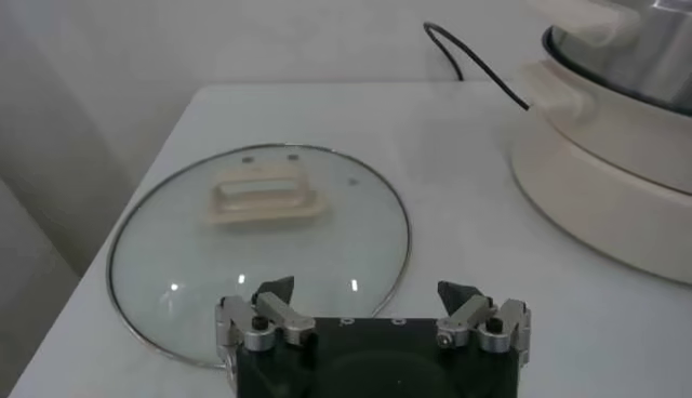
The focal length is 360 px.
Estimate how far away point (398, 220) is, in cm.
36.2
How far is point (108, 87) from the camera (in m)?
0.593
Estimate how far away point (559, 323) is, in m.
0.286
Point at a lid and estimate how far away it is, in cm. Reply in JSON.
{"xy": [279, 210], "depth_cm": 32.4}
